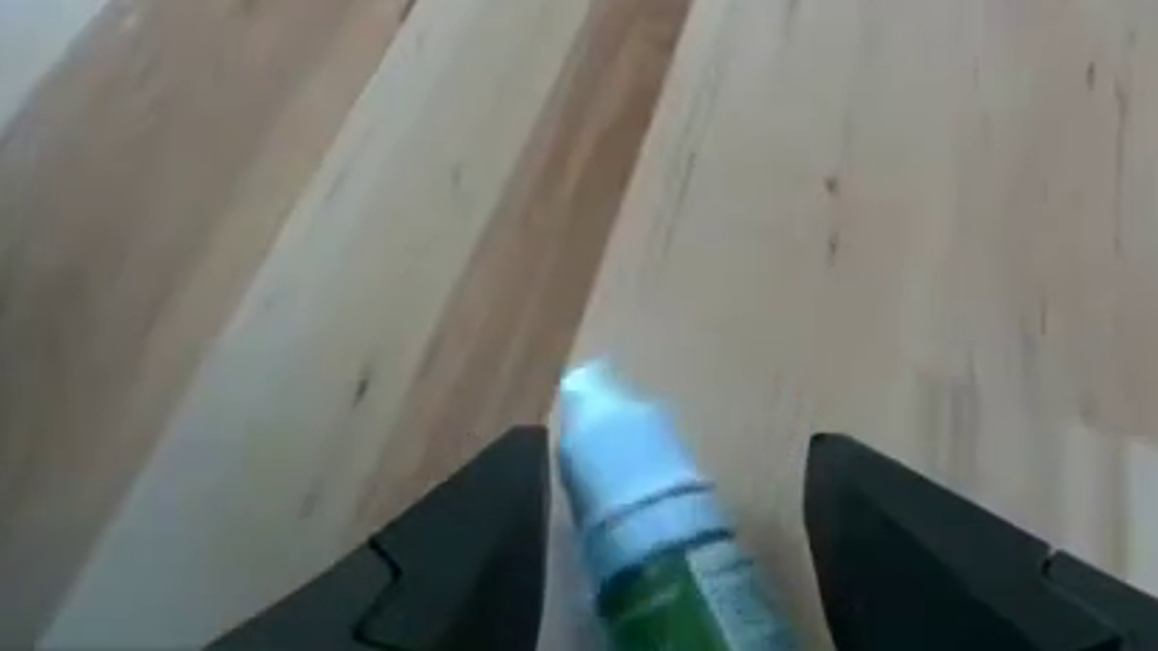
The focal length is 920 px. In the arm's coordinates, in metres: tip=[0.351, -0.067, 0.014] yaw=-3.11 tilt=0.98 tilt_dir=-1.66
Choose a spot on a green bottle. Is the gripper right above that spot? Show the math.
Green bottle: pixel (675, 624)
Going straight down, the gripper lands at: (697, 479)
Offset right in the picture ≈ -0.004 m
Offset up in the picture ≈ -0.019 m
Picture right, in the arm's axes = (cos(yaw), sin(yaw)) = (cos(-3.11), sin(-3.11)) = (-1.000, -0.032)
Picture up, in the arm's axes = (-sin(yaw), cos(yaw)) = (0.032, -1.000)
Move = offset right * picture right + offset up * picture up = -0.004 * (-1.000, -0.032) + (-0.019) * (0.032, -1.000) = (0.003, 0.019) m
Goal = tip + move = (0.351, -0.067) + (0.003, 0.019) = (0.354, -0.048) m
Length of the move = sqrt(0.003^2 + 0.019^2) = 0.019 m
Lined up (within 0.02 m)? 0.019 < 0.02, so yes
